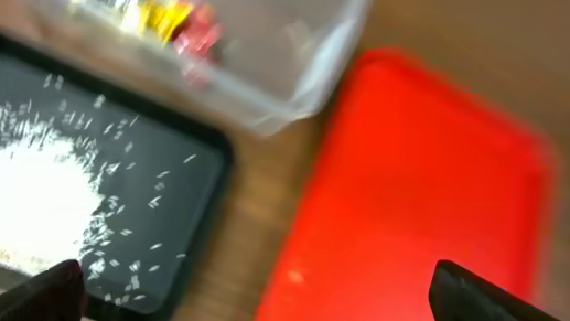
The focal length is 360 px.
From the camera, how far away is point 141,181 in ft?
1.084

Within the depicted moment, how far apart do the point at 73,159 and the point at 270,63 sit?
0.747ft

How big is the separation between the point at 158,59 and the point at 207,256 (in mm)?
191

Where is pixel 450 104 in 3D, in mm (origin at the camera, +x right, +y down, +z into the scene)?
(211, -72, 471)

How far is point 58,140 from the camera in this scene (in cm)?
31.4

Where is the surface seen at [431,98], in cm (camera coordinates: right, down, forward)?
(18.5, -7.9, 46.5)

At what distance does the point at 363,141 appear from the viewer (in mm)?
418

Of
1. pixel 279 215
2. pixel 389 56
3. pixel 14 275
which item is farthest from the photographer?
pixel 389 56

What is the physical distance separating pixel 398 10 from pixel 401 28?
0.027 metres

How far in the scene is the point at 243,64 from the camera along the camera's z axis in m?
0.395

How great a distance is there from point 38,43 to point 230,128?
207 mm

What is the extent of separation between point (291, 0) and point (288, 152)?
0.175m

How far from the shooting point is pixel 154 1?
0.358 meters

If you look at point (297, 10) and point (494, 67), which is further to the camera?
point (494, 67)

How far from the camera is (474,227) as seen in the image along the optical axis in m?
0.439

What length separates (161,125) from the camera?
347 mm

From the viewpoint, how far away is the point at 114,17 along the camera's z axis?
0.269 m

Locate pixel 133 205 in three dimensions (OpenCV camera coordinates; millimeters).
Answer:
(-140, 42, 323)

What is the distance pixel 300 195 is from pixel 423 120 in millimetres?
191

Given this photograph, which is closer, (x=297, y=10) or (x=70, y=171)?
(x=70, y=171)

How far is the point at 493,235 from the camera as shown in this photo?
446mm

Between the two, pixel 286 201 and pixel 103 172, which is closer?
pixel 103 172

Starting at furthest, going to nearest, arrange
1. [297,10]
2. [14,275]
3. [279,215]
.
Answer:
[297,10] > [279,215] > [14,275]
